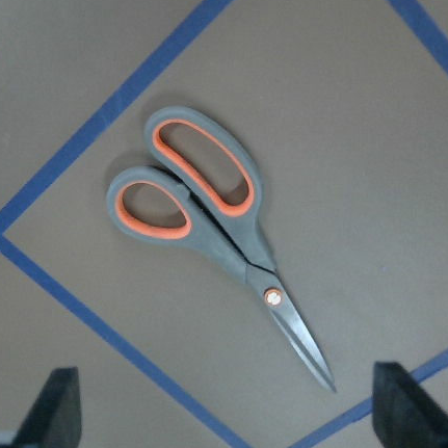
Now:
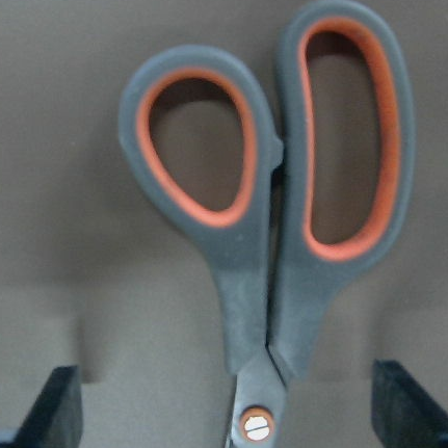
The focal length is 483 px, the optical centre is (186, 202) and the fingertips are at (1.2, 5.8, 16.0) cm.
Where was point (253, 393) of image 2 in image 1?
[261, 285]
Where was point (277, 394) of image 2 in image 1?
[271, 278]
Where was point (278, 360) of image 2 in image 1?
[260, 264]
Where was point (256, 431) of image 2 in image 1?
[275, 300]
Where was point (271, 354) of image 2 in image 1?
[255, 264]
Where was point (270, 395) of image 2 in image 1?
[269, 280]
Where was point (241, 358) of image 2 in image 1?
[243, 275]
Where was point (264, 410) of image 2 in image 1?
[271, 288]
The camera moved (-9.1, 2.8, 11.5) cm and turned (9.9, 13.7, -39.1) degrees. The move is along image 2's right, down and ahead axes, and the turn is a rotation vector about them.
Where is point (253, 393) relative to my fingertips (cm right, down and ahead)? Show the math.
Same point in image 1: (261, 285)
Lens distortion: small
Without the rotation = (261, 285) rotated by (-9.9, -13.7, 39.1) degrees = (52, 361)
Disparity in x = 52 - 253 = -201 px
Pixels from centre = 52 - 186 = -134 px
Depth = (focal length * move right - pixels from centre * move ahead) / disparity = (483 * (-9.1) - (-134) * 11.5) / (-201) = (-4395.3 - (-1541)) / (-201) = -2854.3 / (-201) = 14.2 cm
Right of the camera = (x - centre x) * depth / focal length = (253 - 186) * 14.2 / 483 = 2.0 cm
Down from the camera = (y - centre y) * depth / focal length = (393 - 202) * 14.2 / 483 = 5.6 cm
Offset = (right, down, depth) - fingertips = (2.0, 5.6, 14.2) - (1.2, 5.8, 16.0) = (0.8, -0.2, -1.8) cm
Between the fingers? yes
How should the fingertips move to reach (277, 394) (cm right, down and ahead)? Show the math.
Same point in image 1: (271, 278)
Lens distortion: small
Without the rotation = (271, 278) rotated by (-9.9, -13.7, 39.1) degrees = (66, 361)
Disparity in x = 66 - 277 = -211 px
Pixels from centre = 66 - 186 = -120 px
Depth = (focal length * move right - pixels from centre * move ahead) / disparity = (483 * (-9.1) - (-120) * 11.5) / (-211) = (-4395.3 - (-1380)) / (-211) = -3015.3 / (-211) = 14.3 cm
Right of the camera = (x - centre x) * depth / focal length = (277 - 186) * 14.3 / 483 = 2.7 cm
Down from the camera = (y - centre y) * depth / focal length = (394 - 202) * 14.3 / 483 = 5.7 cm
Offset = (right, down, depth) - fingertips = (2.7, 5.7, 14.3) - (1.2, 5.8, 16.0) = (1.5, -0.1, -1.7) cm
Between the fingers? yes
